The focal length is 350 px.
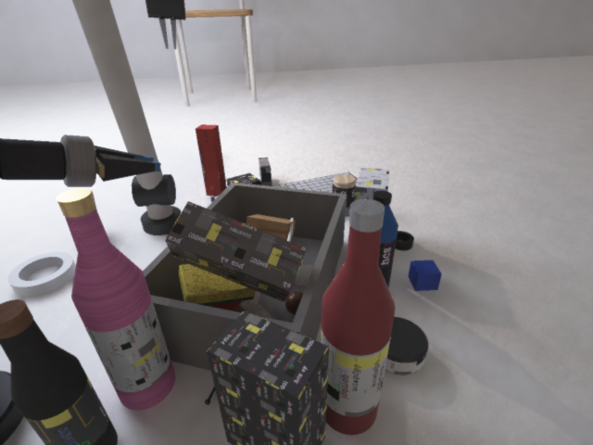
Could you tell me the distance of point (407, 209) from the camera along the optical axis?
917mm

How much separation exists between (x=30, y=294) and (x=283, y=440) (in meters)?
0.58

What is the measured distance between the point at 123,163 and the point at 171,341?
0.865 ft

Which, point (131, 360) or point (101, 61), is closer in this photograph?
point (131, 360)

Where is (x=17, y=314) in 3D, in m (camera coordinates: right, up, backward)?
(-0.241, -0.080, -0.302)

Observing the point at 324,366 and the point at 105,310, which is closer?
the point at 324,366

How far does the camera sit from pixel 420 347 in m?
0.50

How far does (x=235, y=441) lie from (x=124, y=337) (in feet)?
0.59

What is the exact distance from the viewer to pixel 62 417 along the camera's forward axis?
0.35 metres

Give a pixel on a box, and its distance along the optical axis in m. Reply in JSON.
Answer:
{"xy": [265, 171], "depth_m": 1.004}

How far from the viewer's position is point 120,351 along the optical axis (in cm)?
40.7

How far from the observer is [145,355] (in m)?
0.43

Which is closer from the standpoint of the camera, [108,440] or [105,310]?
[105,310]

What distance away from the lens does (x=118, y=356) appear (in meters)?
0.41

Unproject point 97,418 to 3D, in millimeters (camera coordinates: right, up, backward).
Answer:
(-221, -218, -390)

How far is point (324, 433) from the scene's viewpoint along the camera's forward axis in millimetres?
424

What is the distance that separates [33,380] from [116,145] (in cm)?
127.6

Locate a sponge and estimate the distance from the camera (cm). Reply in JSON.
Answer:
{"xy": [209, 287], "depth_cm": 52.5}

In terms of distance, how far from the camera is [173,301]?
470 mm
